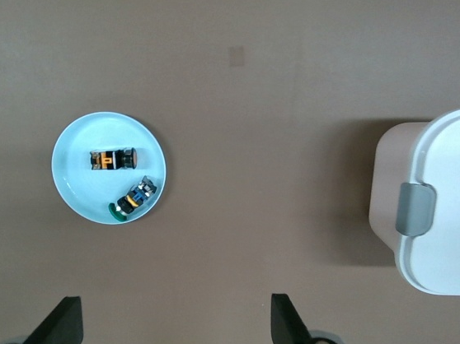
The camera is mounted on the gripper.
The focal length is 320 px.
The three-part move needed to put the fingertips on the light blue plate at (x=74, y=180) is 8 inches to the left, 1 inch up and 15 inches forward.
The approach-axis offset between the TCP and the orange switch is 13 inches.
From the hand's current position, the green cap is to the left.
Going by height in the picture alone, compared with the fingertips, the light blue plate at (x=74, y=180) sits higher.
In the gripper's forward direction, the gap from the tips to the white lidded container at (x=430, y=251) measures 9 inches.
